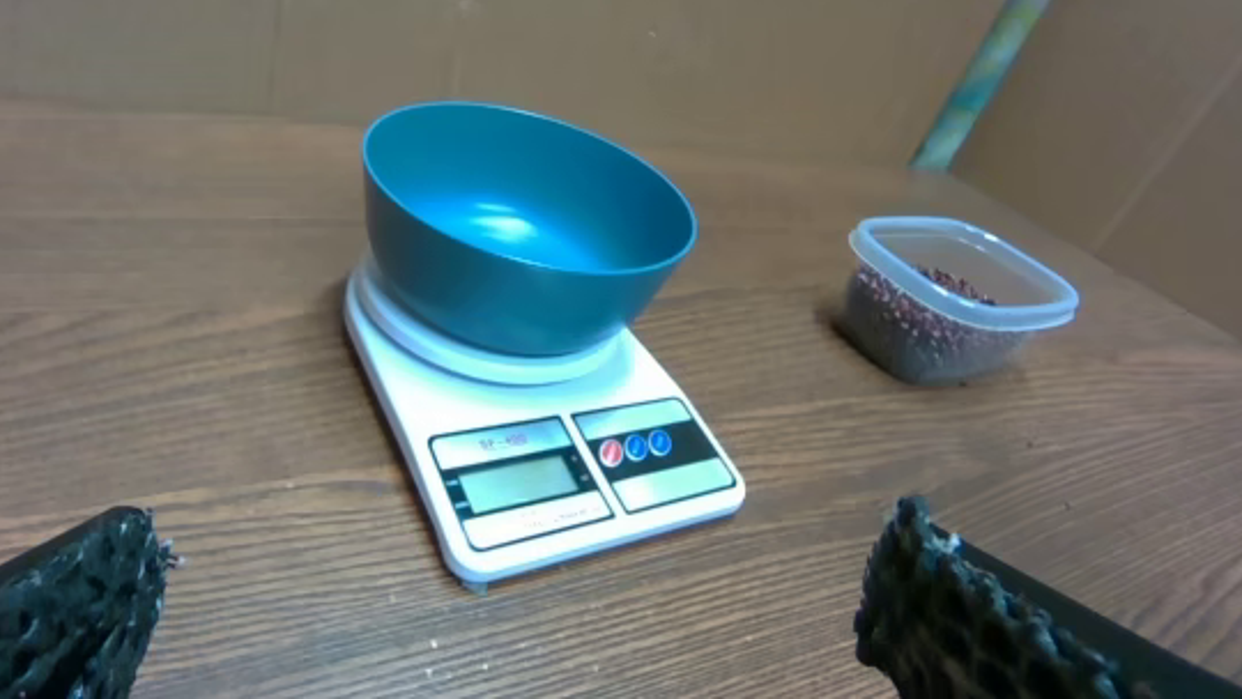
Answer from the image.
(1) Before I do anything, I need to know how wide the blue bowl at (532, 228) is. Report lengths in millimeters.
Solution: 135 millimeters
